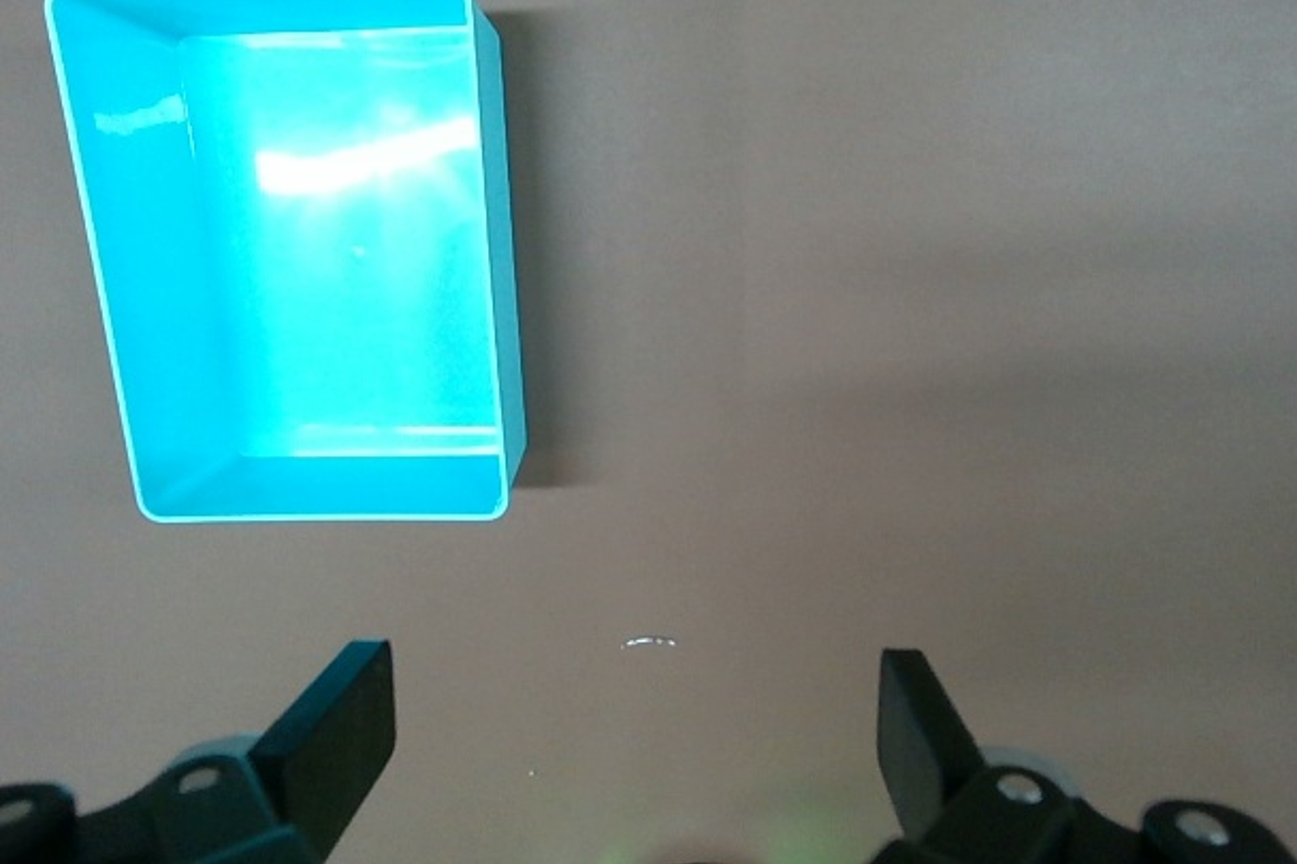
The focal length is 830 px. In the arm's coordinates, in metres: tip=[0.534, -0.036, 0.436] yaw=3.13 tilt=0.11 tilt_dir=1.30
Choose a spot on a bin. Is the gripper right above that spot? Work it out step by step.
Bin: pixel (500, 246)
Where the gripper would land: (691, 351)
Error right in the image ≈ -0.121 m
Error up in the image ≈ 0.080 m
Image right, in the arm's axes = (cos(yaw), sin(yaw)) = (cos(3.13), sin(3.13)) = (-1.000, 0.012)
Image up, in the arm's axes = (-sin(yaw), cos(yaw)) = (-0.012, -1.000)
Move = error right × image right + error up × image up = -0.121 × (-1.000, 0.012) + 0.080 × (-0.012, -1.000) = (0.120, -0.081) m
New position = tip + move = (0.534, -0.036) + (0.120, -0.081) = (0.654, -0.117) m
Distance to move = √(0.120² + (-0.081)²) = 0.145 m
Lined up (within 0.02 m)? 0.145 ≥ 0.02, so no
